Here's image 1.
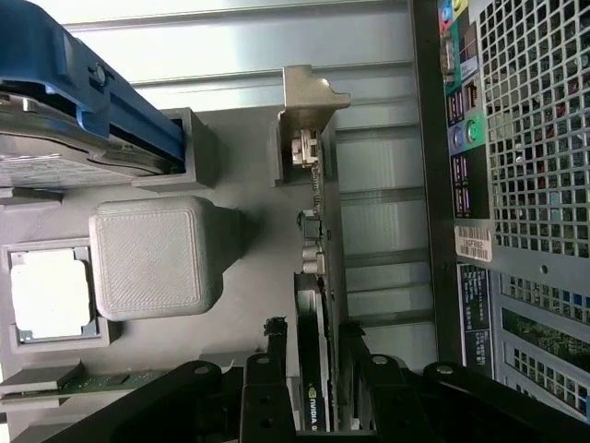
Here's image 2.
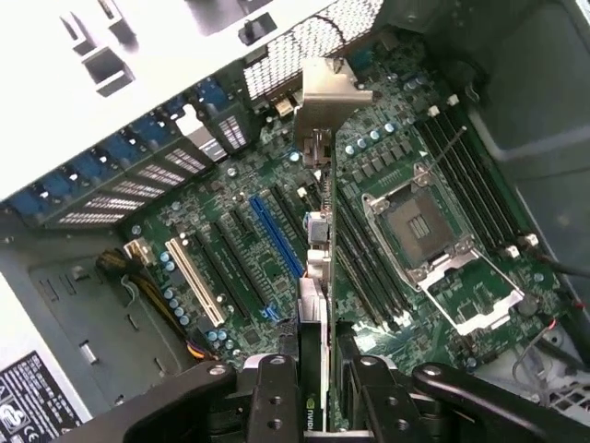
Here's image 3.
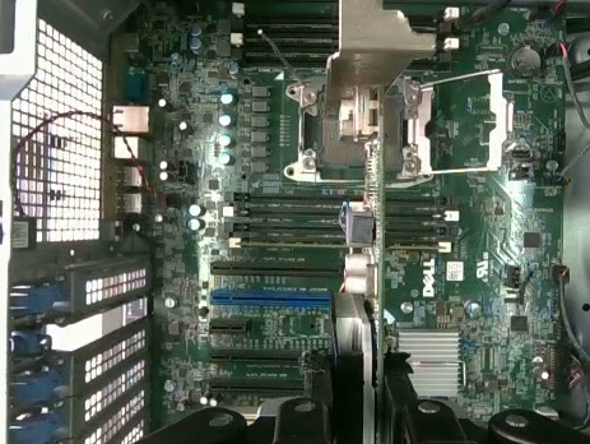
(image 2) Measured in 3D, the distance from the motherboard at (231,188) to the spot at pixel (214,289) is 4 inches.
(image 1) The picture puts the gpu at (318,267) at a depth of 6 inches.
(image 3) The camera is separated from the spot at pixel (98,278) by 11 inches.
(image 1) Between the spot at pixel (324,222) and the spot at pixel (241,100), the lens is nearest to the spot at pixel (324,222).
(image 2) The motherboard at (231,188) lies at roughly 13 inches from the camera.
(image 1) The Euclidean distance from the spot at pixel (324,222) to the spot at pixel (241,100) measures 5 inches.
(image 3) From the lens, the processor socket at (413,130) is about 13 inches away.
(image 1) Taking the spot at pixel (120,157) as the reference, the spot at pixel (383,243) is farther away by 4 inches.
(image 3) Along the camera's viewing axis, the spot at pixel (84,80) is 12 inches out.
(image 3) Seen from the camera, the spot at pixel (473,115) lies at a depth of 13 inches.
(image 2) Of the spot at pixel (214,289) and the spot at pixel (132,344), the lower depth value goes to the spot at pixel (132,344).
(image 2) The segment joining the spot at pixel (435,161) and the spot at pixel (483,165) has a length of 2 inches.
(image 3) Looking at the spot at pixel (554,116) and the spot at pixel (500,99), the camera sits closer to the spot at pixel (500,99).
